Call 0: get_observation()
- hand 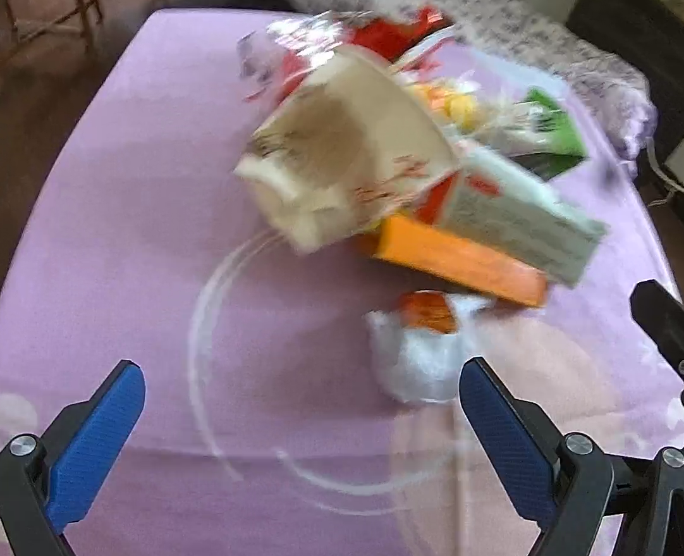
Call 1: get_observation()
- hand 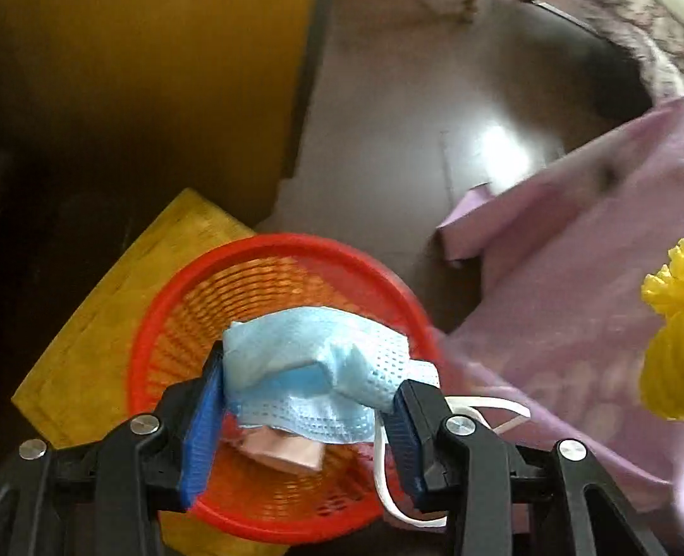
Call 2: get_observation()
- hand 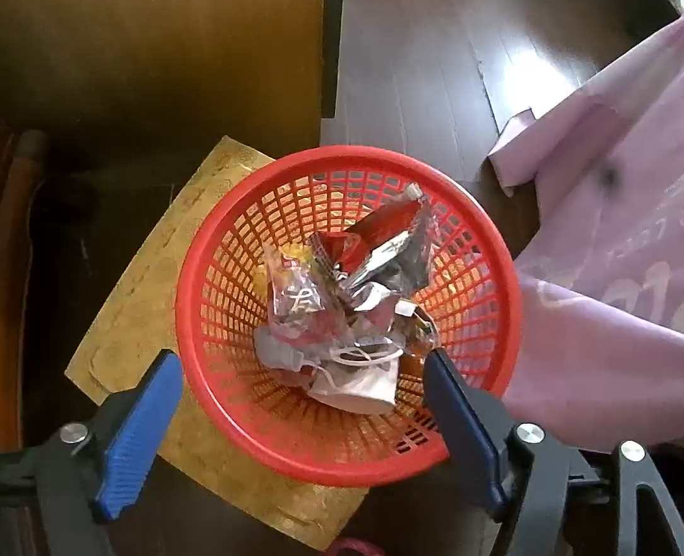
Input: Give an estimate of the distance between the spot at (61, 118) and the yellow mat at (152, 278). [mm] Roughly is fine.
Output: ~332 millimetres
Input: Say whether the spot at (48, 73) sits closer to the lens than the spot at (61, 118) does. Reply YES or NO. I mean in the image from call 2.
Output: YES.
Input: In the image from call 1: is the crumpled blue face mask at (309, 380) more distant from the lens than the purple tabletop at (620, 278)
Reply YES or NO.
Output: NO.
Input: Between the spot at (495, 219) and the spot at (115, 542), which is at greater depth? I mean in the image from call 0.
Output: The spot at (495, 219) is further.
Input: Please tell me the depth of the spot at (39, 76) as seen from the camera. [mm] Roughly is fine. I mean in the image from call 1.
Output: About 321 millimetres.
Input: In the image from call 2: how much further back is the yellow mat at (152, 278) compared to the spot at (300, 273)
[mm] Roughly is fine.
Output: The yellow mat at (152, 278) is farther by 121 millimetres.
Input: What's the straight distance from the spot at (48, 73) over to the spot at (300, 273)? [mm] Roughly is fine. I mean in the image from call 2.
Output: Looks like 446 millimetres.
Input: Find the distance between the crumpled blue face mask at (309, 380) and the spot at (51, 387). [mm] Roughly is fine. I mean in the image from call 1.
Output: Approximately 417 millimetres.
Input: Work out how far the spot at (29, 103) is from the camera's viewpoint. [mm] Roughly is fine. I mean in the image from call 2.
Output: Approximately 393 millimetres.
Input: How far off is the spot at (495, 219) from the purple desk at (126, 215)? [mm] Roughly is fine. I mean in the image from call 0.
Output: Best guess: 194 millimetres.
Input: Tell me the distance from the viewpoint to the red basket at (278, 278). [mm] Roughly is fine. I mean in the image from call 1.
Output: 320 millimetres, roughly.
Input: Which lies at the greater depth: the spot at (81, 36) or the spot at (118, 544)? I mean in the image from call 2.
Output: Farther: the spot at (118, 544)
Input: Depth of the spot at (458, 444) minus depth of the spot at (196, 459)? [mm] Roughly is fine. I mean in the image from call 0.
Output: 25 millimetres farther.
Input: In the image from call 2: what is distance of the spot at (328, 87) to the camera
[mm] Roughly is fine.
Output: Somewhere near 478 millimetres.
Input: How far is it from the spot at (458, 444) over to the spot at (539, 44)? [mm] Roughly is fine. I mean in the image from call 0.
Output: 1137 millimetres or so.
